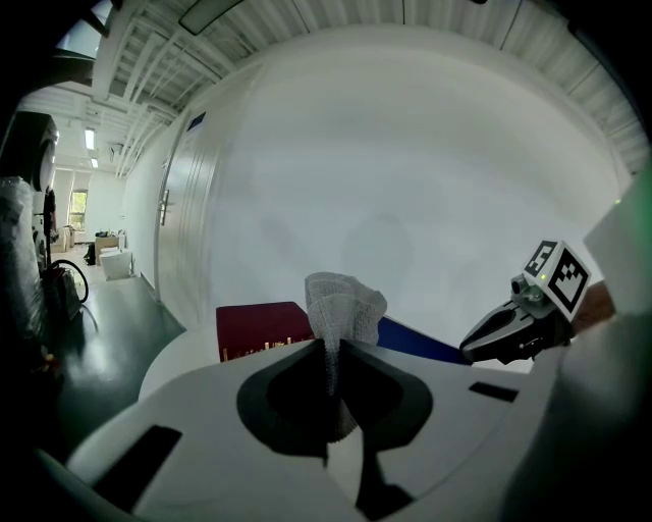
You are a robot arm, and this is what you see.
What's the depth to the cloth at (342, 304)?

107 millimeters

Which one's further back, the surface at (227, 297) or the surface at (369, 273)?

the surface at (227, 297)

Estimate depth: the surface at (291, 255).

584 millimeters

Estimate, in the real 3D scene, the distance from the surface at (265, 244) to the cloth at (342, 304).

590 millimeters

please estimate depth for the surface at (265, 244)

619 millimeters

